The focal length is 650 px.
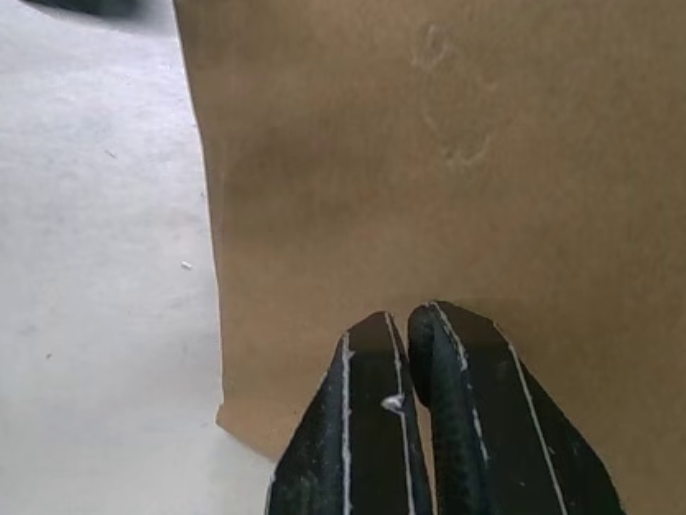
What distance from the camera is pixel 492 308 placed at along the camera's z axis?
9.6 centimetres

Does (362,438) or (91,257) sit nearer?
(362,438)

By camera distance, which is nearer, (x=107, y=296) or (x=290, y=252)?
(x=290, y=252)

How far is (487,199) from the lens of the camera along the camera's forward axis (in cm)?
9.1

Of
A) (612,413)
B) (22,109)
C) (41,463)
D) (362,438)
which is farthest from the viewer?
(22,109)

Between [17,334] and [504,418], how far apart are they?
143 mm

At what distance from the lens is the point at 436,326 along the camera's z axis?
8.4 cm

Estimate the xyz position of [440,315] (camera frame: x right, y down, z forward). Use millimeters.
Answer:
(13, 8, 86)

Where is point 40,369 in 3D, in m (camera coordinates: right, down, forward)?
(-0.076, 0.028, 0.163)

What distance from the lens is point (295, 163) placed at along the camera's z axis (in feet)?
0.366

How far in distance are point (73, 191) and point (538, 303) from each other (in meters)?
0.159

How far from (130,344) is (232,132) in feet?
0.246

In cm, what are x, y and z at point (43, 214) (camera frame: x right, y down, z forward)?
(-9.0, -1.3, 19.5)

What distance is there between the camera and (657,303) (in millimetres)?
84

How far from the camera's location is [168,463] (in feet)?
0.489

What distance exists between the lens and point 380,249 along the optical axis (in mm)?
106

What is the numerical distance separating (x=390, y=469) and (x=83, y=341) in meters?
0.127

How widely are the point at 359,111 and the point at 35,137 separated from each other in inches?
6.22

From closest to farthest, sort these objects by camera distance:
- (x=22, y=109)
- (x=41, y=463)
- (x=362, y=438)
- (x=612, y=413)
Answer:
(x=362, y=438), (x=612, y=413), (x=41, y=463), (x=22, y=109)

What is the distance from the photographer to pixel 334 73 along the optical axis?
0.324ft

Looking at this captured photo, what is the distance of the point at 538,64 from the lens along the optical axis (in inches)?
3.16

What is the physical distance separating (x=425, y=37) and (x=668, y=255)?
43 millimetres

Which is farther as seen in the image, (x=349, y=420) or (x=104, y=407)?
(x=104, y=407)
